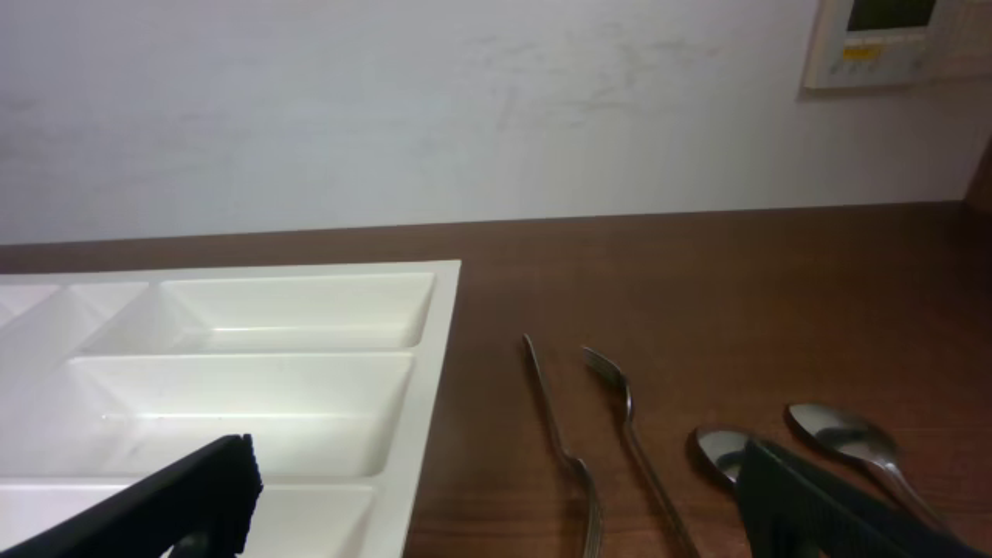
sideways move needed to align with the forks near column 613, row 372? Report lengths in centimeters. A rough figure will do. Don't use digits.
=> nine centimetres to the right
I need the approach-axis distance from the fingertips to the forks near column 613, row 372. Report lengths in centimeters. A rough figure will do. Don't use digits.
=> twenty-three centimetres
